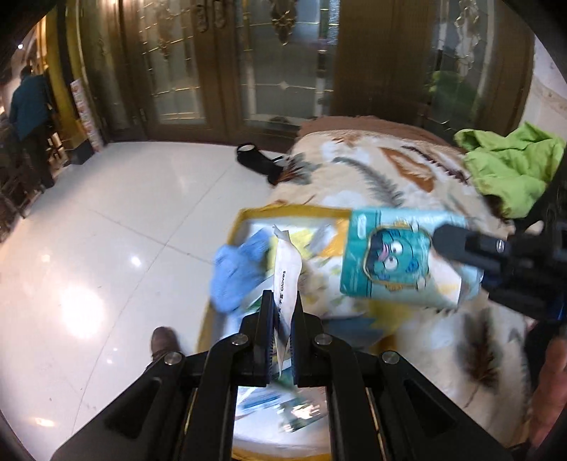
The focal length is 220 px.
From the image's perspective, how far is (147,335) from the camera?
1.902ft

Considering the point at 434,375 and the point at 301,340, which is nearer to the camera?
the point at 301,340

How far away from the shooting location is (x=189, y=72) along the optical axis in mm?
943

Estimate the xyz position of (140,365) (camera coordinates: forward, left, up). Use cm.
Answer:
(51.3, 45.7, -40.8)

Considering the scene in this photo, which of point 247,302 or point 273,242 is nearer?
point 247,302

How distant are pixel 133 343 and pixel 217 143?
4.076ft

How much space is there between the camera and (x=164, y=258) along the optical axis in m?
0.768

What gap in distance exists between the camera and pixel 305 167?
0.410 m

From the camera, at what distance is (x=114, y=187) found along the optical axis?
1093 mm

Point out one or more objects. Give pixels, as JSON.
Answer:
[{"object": "single bright green garment", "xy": [510, 169]}]

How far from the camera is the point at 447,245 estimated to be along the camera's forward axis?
0.292ft

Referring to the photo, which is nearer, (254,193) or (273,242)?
(273,242)

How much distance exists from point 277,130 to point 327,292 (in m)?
1.161

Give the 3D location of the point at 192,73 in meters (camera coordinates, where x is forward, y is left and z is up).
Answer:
(0.942, 0.533, 0.992)

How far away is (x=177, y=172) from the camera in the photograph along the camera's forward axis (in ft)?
3.673

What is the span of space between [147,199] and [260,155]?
0.641m

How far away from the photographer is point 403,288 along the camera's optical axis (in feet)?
0.357

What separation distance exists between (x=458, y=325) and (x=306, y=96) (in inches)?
43.18
